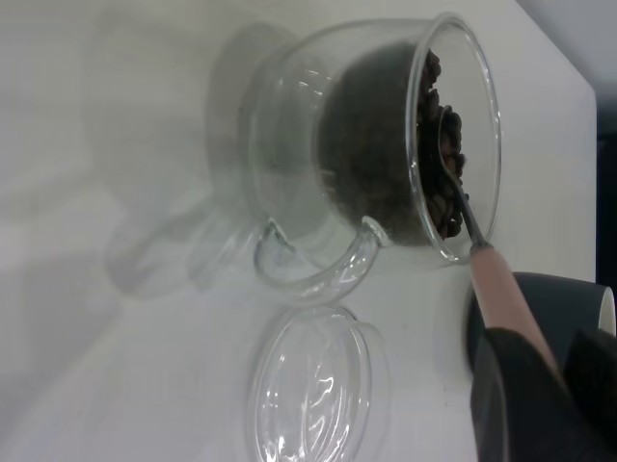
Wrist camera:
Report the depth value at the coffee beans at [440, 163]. roughly 0.224 meters
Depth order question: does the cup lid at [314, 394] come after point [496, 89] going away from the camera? nope
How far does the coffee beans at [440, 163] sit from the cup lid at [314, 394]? roughly 0.124 meters
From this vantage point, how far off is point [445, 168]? roughly 0.227 meters
